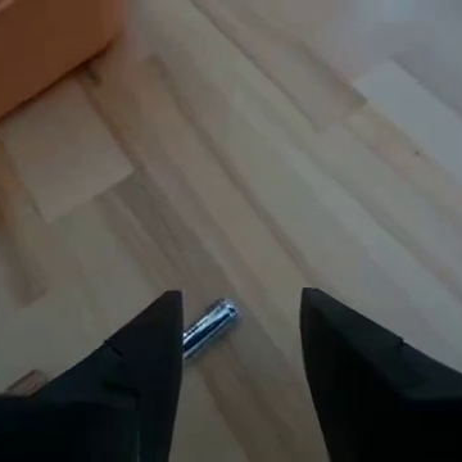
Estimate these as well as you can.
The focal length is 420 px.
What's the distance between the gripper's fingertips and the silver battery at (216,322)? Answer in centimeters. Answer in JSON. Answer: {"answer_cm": 3.5}
